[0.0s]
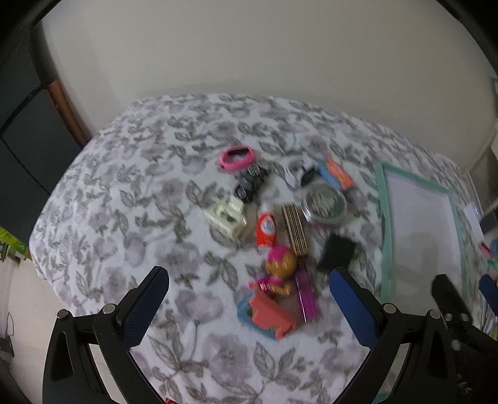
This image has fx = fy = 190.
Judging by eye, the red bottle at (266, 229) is 25.8 centimetres from the camera.
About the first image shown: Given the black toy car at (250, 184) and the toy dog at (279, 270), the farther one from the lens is the black toy car.
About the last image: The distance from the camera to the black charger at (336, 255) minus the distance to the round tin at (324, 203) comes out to -3.7 centimetres.
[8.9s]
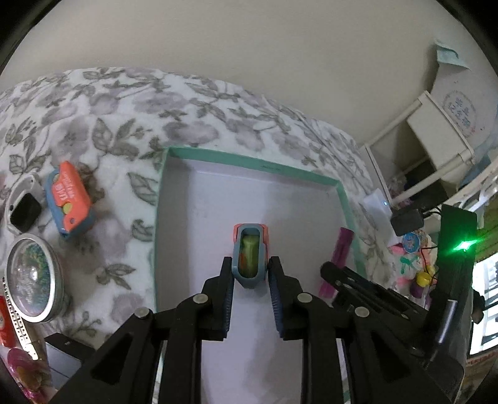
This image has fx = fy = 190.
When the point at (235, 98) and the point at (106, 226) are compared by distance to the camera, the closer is the point at (106, 226).
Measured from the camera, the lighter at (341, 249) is 19.1 centimetres away.
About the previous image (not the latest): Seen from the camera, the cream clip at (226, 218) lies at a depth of 28.1 centimetres.
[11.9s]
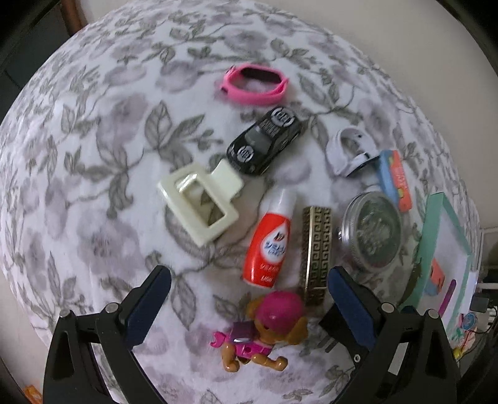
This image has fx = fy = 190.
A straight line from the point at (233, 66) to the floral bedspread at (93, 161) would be 16.5 centimetres long.
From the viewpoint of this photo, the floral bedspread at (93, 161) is 13.4 centimetres away.
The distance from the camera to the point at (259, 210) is 15.1 centimetres.
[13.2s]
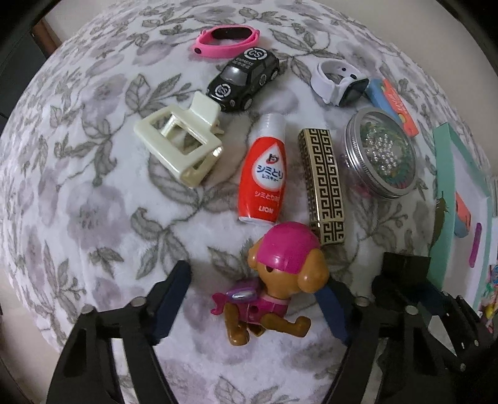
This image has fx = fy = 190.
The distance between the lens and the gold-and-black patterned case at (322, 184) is 11.3 centimetres.
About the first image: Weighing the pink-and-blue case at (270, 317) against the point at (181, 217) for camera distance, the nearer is the pink-and-blue case at (270, 317).
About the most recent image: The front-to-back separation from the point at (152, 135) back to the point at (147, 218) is 2.4 centimetres.
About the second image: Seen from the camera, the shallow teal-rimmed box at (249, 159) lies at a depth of 19.3 centimetres.
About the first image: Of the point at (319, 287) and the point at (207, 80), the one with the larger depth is the point at (207, 80).
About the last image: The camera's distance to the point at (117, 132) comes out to 12.4 centimetres.
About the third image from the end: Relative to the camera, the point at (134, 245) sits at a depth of 14.0 centimetres.
